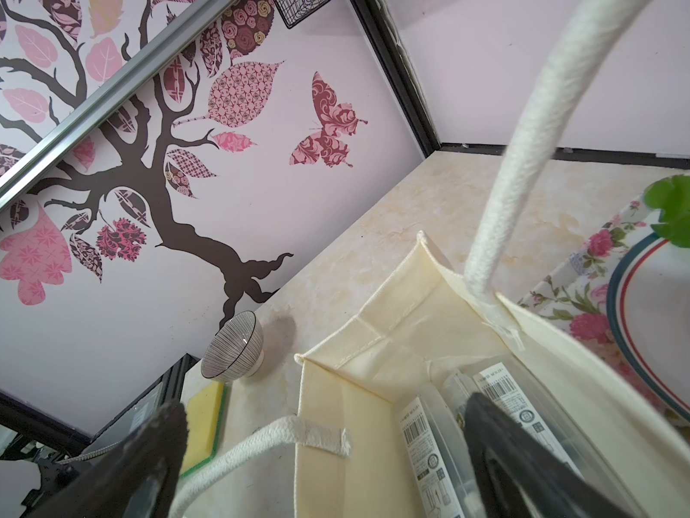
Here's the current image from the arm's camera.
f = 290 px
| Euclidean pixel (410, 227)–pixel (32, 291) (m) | 0.717 |
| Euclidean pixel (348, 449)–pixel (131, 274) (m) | 0.588 |
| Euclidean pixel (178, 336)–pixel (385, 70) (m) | 0.707 |
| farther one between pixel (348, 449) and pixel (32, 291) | pixel (32, 291) |
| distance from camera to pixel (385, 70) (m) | 0.599 |
